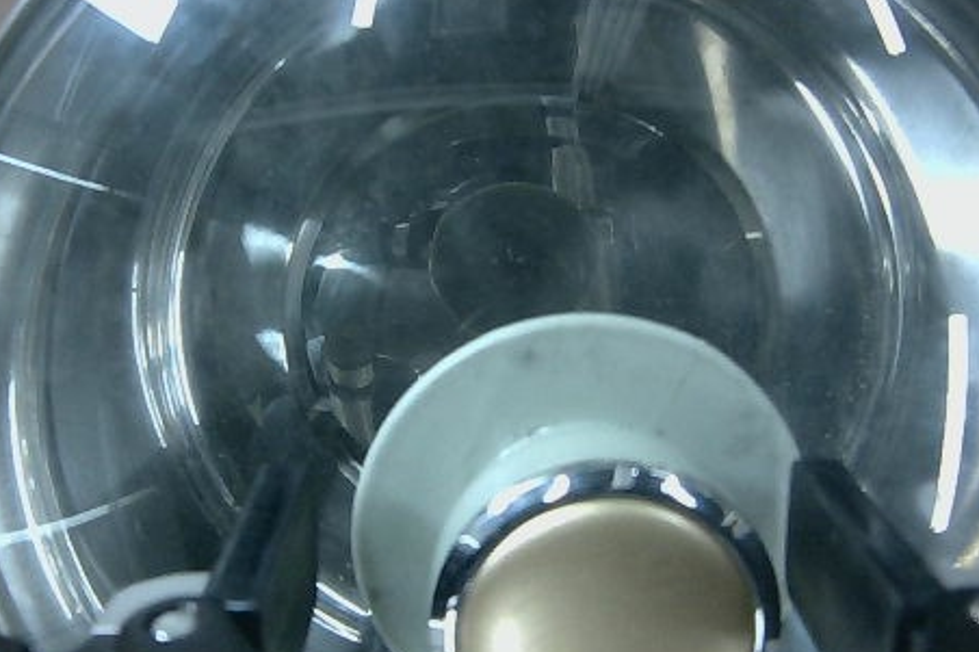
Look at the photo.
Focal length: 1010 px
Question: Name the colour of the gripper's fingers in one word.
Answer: Black

Question: I want to know how far the knob at [607, 622] is from the camera. I need it in centimetres. No need to be exact.
Answer: 12 cm

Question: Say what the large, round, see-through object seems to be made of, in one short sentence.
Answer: It seems to be made of clear glass.

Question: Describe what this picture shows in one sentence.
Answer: A close-up shows a gripper's two dark fingers on either side of a round knob with a gold-coloured top and a pale base, in front of a large, shiny, transparent round surface full of reflections.

